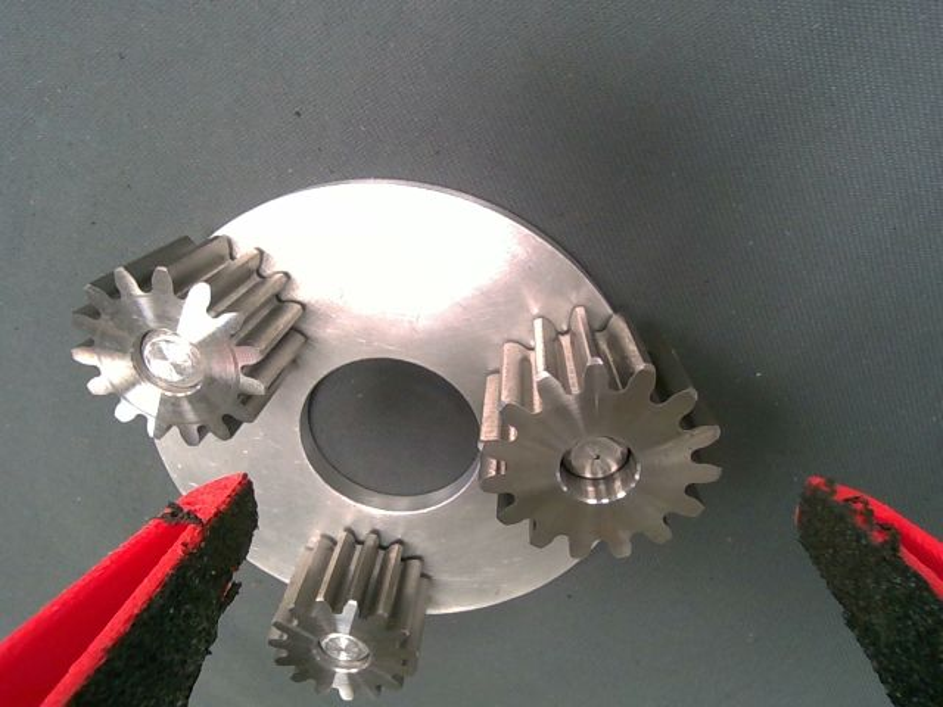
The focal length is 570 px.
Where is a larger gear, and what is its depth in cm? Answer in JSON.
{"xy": [587, 460], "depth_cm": 12.5}
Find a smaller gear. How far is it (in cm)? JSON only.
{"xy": [348, 619], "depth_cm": 15.3}
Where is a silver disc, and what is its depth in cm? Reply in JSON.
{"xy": [414, 273], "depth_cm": 13.6}
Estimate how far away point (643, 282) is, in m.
0.141
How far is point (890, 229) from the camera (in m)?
0.133
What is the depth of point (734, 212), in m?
0.133
